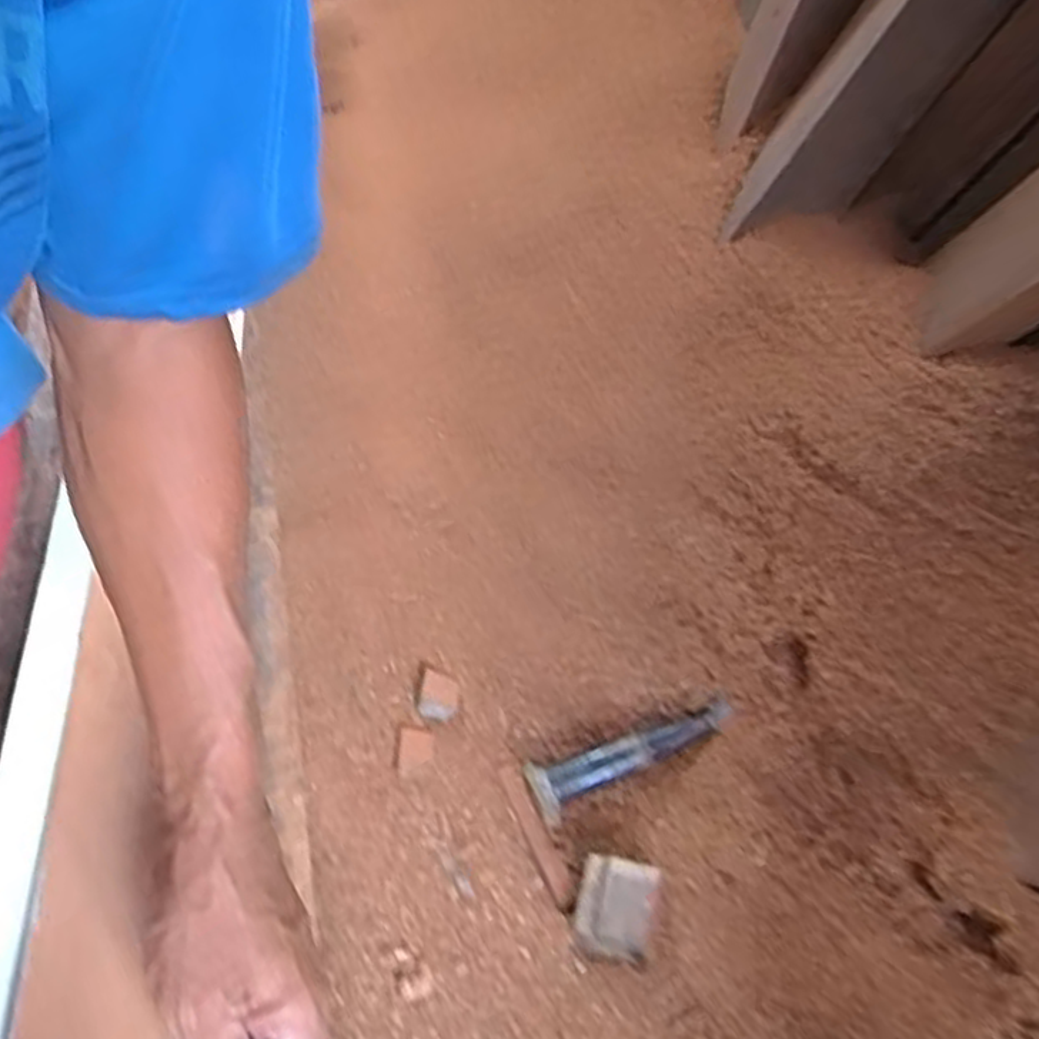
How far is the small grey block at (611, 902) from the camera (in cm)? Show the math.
Edges: (623, 857), (602, 961)
Actual span ≈ 7.8 cm
Span in pixels = √((623 - 602)² + (961 - 857)²) = 106 px
Focal length ≈ 910 px
Distance = focal length × actual span / span in pixels = 910 × 7.8 / 106 = 67.0 cm
